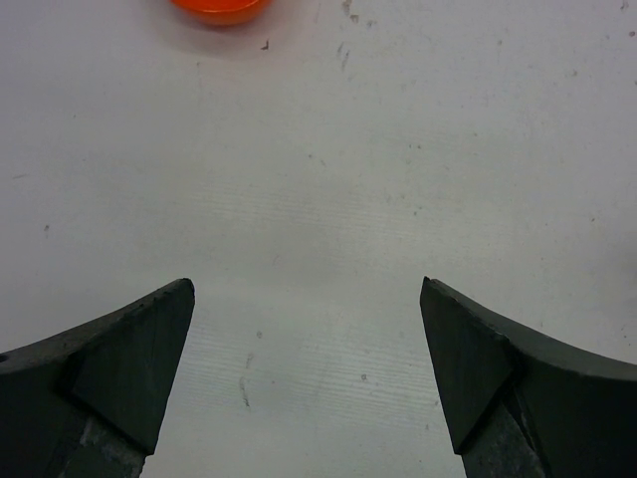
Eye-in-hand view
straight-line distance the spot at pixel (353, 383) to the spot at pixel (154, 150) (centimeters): 25.4
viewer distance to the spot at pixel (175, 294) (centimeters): 13.1
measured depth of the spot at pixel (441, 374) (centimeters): 12.4
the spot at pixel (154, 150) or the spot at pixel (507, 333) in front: spot at pixel (507, 333)
